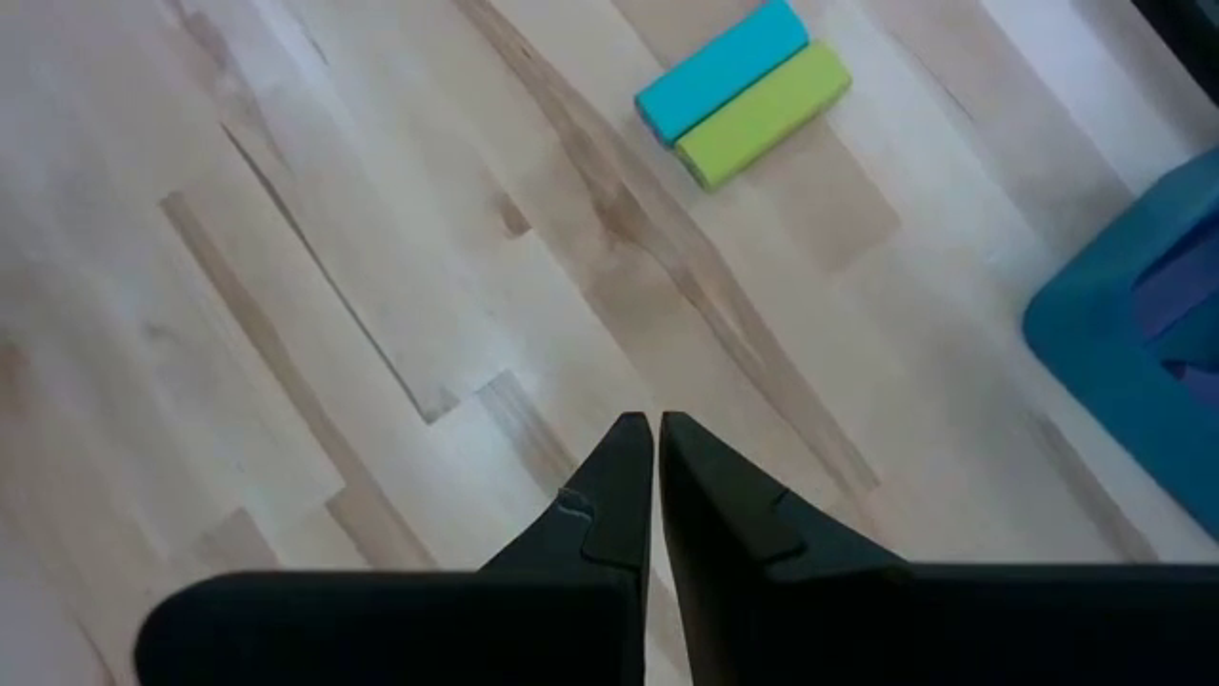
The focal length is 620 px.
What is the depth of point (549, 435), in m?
0.268
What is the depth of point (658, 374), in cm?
26.8
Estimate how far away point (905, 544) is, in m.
0.261
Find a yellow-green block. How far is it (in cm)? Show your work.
Pixel: (734, 136)
Edges: (690, 168), (838, 60)
Span in the image = √((838 - 690)² + (168 - 60)²) = 183 px
Real span ≈ 7.8 cm
Distance from the camera = focal length × real span / span in the image = 620 × 7.8 / 183 = 26.4 cm
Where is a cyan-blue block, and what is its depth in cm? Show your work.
Pixel: (755, 46)
Edges: (705, 46), (739, 92)
Span in the image = √((739 - 705)² + (92 - 46)²) = 57 px
Real span ≈ 2.4 cm
Distance from the camera = focal length × real span / span in the image = 620 × 2.4 / 57 = 26.1 cm
